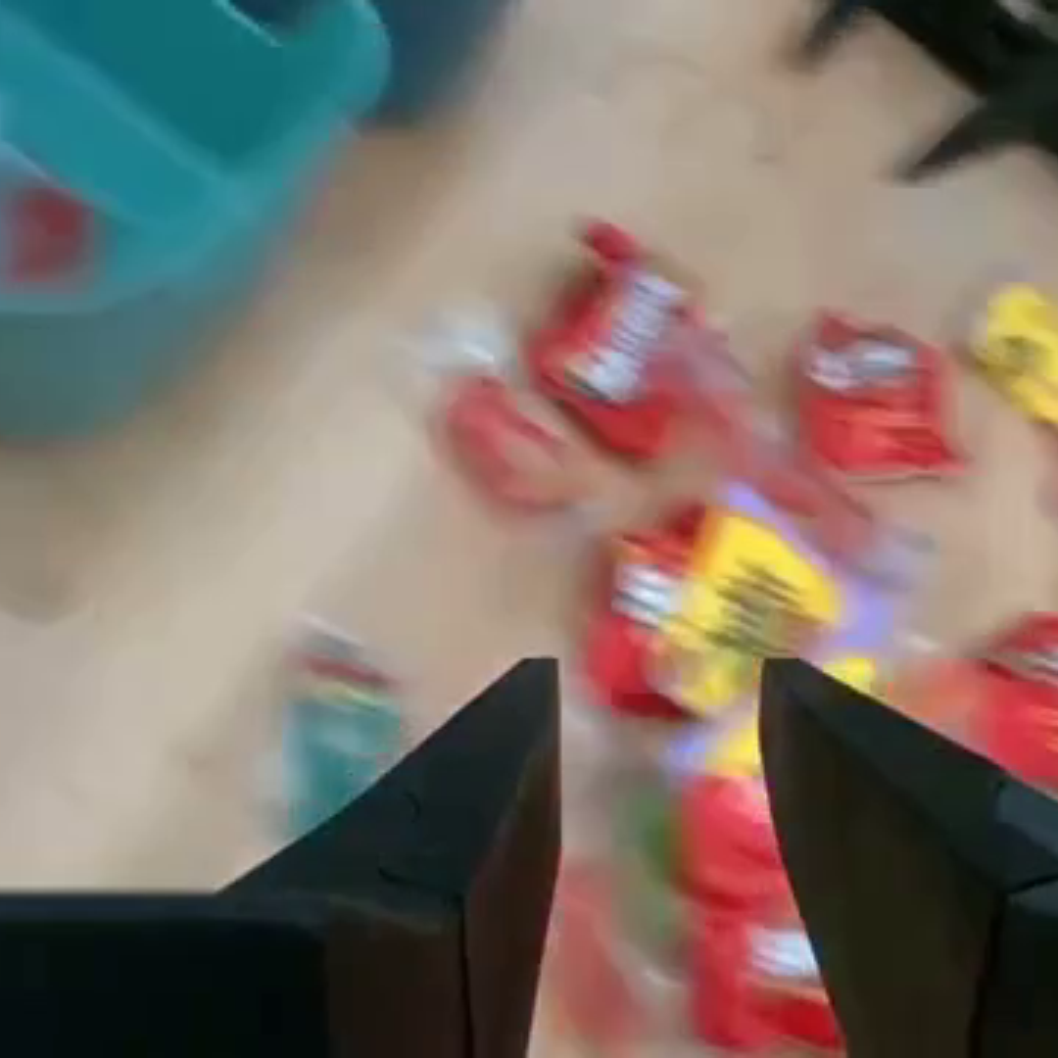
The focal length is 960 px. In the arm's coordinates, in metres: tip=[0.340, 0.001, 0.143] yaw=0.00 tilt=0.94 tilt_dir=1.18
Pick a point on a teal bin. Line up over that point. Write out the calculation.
Teal bin: pixel (183, 107)
Where the gripper would land: (326, 885)
Error right in the picture ≈ -0.073 m
Error up in the picture ≈ 0.209 m
Picture right, in the arm's axes = (cos(yaw), sin(yaw)) = (cos(0.00), sin(0.00)) = (1.000, 0.000)
Picture up, in the arm's axes = (-sin(yaw), cos(yaw)) = (0.000, 1.000)
Move = error right * picture right + error up * picture up = -0.073 * (1.000, 0.000) + 0.209 * (0.000, 1.000) = (-0.073, 0.209) m
Goal = tip + move = (0.340, 0.001) + (-0.073, 0.209) = (0.267, 0.210) m
Length of the move = sqrt((-0.073)^2 + 0.209^2) = 0.221 m
Lined up already (within 0.02 m)? 0.221 >= 0.02, so no
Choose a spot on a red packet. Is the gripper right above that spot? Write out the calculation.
Red packet: pixel (874, 377)
Where the gripper would land: (326, 885)
Error right in the picture ≈ 0.187 m
Error up in the picture ≈ 0.199 m
Picture right, in the arm's axes = (cos(yaw), sin(yaw)) = (cos(0.00), sin(0.00)) = (1.000, 0.000)
Picture up, in the arm's axes = (-sin(yaw), cos(yaw)) = (0.000, 1.000)
Move = error right * picture right + error up * picture up = 0.187 * (1.000, 0.000) + 0.199 * (0.000, 1.000) = (0.187, 0.199) m
Goal = tip + move = (0.340, 0.001) + (0.187, 0.199) = (0.527, 0.200) m
Length of the move = sqrt(0.187^2 + 0.199^2) = 0.273 m
Lined up (within 0.02 m)? 0.273 >= 0.02, so no
